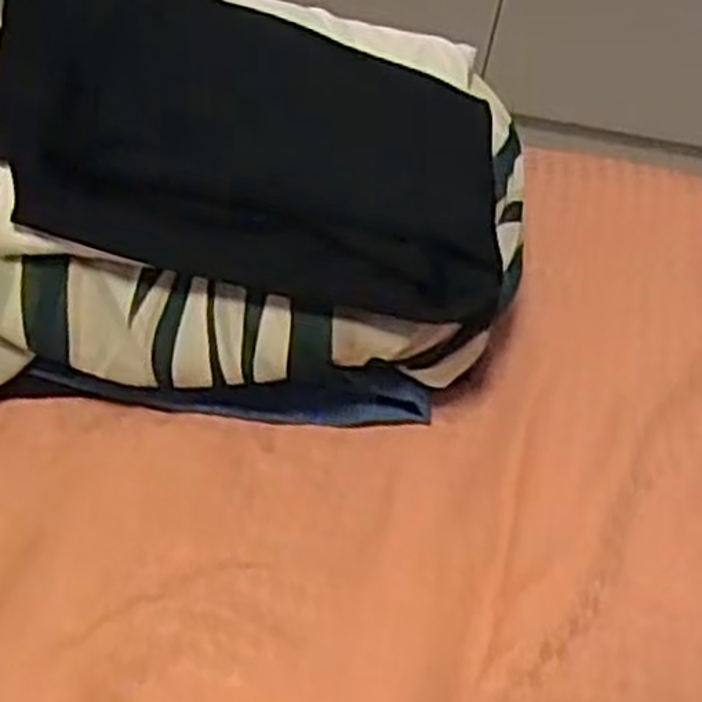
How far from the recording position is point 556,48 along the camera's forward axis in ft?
4.162

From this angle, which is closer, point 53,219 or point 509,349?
point 53,219

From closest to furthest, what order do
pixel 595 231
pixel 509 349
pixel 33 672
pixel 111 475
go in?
1. pixel 33 672
2. pixel 111 475
3. pixel 509 349
4. pixel 595 231

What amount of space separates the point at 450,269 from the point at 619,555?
0.168m

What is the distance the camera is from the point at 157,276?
0.513m

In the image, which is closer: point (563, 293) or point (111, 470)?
point (111, 470)

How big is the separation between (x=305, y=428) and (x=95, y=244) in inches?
6.08

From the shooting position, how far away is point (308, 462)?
1.800 ft

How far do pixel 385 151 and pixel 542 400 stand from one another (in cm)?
16.9

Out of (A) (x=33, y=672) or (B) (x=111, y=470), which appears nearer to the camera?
(A) (x=33, y=672)

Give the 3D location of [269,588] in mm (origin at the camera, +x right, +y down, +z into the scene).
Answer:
(-40, 114, 499)

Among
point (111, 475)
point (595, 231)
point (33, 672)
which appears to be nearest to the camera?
point (33, 672)

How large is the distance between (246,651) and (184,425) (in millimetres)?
129

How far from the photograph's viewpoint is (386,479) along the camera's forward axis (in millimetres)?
542

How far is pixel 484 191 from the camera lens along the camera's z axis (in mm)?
520

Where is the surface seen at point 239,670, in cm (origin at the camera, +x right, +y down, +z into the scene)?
(-5.2, 14.6, 47.6)

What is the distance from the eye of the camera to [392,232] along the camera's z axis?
0.492 m

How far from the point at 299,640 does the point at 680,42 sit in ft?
3.341

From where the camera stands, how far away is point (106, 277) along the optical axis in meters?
0.512

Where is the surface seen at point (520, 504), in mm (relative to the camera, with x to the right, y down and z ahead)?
(87, 78, 538)

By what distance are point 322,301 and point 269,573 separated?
13.5 cm

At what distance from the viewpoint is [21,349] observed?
0.518 m

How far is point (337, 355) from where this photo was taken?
1.677 ft
